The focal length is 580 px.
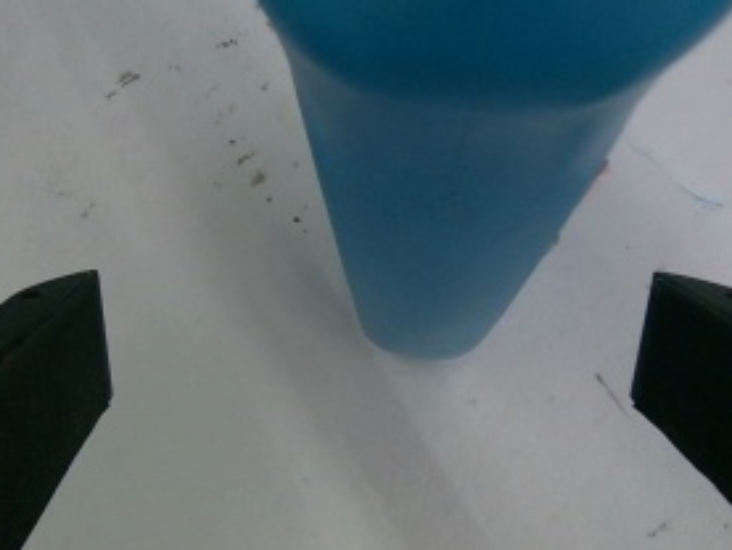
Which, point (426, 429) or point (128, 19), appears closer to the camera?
point (426, 429)

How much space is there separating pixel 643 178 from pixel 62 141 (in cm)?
22.0

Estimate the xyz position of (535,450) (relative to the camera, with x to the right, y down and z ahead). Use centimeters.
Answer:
(5.2, 5.4, 18.4)

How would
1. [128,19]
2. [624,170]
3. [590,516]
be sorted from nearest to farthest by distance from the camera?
[590,516], [624,170], [128,19]

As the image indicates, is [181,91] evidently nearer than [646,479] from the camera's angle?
No

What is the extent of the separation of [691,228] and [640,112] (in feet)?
0.15

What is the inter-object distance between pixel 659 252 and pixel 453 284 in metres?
0.12

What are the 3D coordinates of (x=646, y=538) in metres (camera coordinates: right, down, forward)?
(0.081, 0.077, 0.177)

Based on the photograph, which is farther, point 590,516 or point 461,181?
point 590,516

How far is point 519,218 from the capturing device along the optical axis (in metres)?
0.08

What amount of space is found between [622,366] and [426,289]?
0.11 meters

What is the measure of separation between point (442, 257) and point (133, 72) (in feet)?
0.63

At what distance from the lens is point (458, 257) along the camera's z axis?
0.09 meters

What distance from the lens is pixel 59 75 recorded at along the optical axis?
23.0cm

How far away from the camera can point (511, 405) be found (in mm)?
188

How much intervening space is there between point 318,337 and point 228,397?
3.7 cm

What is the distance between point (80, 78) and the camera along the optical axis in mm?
230

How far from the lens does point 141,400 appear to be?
0.19 m

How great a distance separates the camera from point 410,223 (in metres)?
0.08

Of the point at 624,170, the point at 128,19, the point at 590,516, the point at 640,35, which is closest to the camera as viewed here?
the point at 640,35

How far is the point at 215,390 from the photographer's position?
193 millimetres

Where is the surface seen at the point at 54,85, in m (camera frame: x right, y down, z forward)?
(-0.131, -0.080, 0.229)

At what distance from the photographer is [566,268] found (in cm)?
19.9
